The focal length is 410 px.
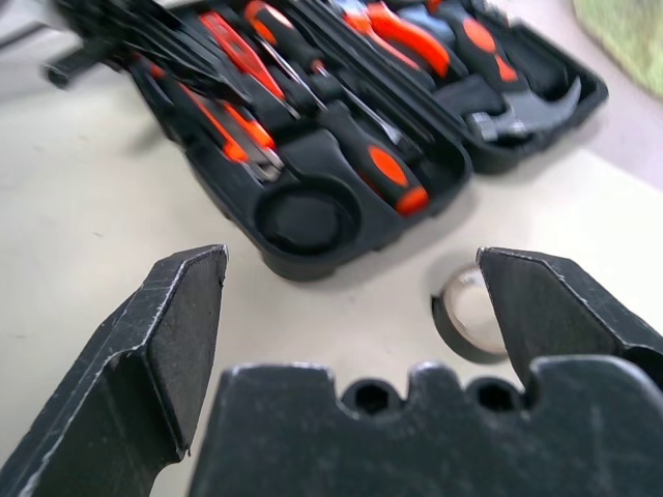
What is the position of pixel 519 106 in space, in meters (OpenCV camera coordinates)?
(0.132, -0.097, 0.277)

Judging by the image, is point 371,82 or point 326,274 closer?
point 326,274

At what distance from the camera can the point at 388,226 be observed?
0.701 ft

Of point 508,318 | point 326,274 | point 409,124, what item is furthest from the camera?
point 409,124

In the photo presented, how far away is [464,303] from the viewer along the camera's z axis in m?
0.202

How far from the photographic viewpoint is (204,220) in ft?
0.751

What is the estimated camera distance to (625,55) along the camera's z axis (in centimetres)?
28.5

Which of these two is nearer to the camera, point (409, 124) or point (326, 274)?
point (326, 274)

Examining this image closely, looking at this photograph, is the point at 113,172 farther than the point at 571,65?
No

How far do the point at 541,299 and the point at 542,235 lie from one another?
17.1 centimetres

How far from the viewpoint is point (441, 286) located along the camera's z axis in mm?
211

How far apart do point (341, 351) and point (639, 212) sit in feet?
0.650

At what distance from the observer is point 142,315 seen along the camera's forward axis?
0.064 metres

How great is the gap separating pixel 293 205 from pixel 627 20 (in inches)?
10.97

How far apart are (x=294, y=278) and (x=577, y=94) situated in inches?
9.55

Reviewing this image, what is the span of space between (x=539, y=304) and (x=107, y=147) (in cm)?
25.9

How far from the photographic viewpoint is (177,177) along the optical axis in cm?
24.4

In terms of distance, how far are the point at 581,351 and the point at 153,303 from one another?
0.070 m

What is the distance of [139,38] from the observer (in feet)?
0.789

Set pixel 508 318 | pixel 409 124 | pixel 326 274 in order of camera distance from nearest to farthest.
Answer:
pixel 508 318 < pixel 326 274 < pixel 409 124

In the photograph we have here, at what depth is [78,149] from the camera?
0.820ft

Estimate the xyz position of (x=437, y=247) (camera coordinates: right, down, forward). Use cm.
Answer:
(6.0, 0.0, 22.1)

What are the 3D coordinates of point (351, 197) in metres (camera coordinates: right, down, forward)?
(0.014, -0.027, 0.221)
